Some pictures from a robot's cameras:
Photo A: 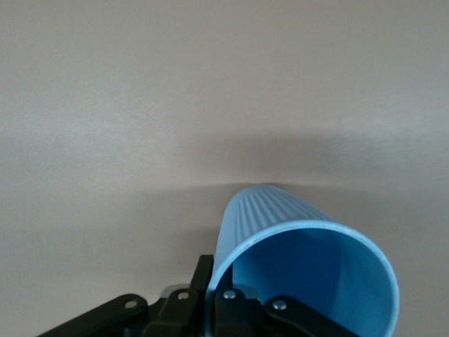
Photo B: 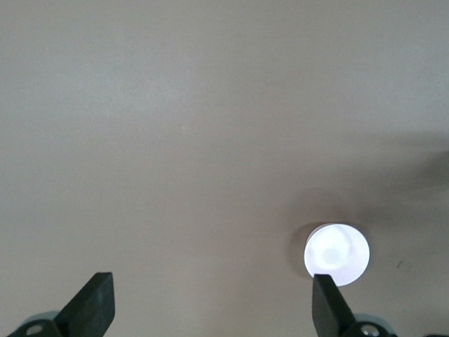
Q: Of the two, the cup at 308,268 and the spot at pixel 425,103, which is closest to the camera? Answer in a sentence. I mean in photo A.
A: The cup at 308,268 sits closer.
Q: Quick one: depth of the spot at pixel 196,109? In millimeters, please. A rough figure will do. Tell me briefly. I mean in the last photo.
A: About 628 mm from the camera.
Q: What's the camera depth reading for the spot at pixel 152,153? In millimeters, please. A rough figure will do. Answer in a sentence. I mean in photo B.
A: I'd estimate 644 mm.
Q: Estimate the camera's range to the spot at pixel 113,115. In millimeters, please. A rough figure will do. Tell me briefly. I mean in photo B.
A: 637 mm, roughly.
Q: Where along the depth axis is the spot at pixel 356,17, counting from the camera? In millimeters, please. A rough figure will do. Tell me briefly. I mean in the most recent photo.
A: Approximately 591 mm.
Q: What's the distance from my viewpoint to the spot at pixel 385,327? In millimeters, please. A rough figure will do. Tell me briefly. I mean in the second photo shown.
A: 672 mm from the camera.
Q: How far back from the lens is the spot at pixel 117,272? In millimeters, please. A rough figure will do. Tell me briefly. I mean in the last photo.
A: Estimated at 682 mm.
